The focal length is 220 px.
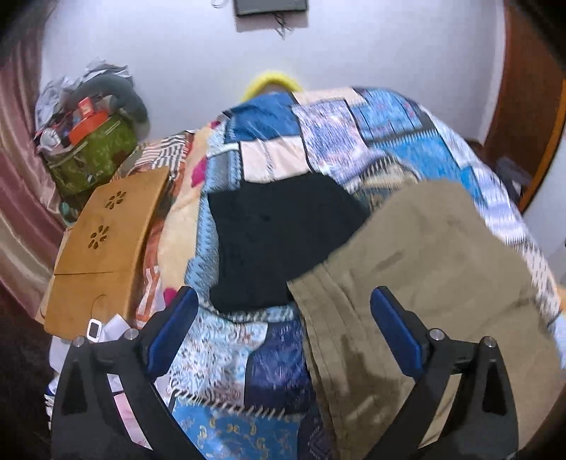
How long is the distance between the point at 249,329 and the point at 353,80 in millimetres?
1512

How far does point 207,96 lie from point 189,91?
0.13 m

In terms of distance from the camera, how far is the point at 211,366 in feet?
0.72

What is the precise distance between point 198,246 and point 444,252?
0.35 m

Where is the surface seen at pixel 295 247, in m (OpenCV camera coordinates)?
(0.019, 0.029, 0.332)

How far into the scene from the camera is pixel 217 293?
27.0 cm

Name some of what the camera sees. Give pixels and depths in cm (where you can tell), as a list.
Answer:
- patterned bedspread (318, 141): 51.8 cm
- wooden lap table (105, 241): 38.8 cm
- folded black garment (279, 233): 35.6 cm
- cluttered green bag (92, 155)

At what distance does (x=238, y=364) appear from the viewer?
204 millimetres

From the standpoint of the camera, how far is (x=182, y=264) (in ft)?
1.00

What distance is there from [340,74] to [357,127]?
92.4cm

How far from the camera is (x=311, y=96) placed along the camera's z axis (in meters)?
0.59

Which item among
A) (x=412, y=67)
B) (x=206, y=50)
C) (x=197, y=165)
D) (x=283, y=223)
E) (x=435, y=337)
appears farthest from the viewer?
(x=412, y=67)

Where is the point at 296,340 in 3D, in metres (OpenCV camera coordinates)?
(0.015, 0.125, 0.219)

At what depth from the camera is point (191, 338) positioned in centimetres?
25.0

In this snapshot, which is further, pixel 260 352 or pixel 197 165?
pixel 197 165

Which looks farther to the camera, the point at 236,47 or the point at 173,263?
the point at 236,47

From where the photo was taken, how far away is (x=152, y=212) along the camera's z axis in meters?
0.45

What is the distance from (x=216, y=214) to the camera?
1.284ft
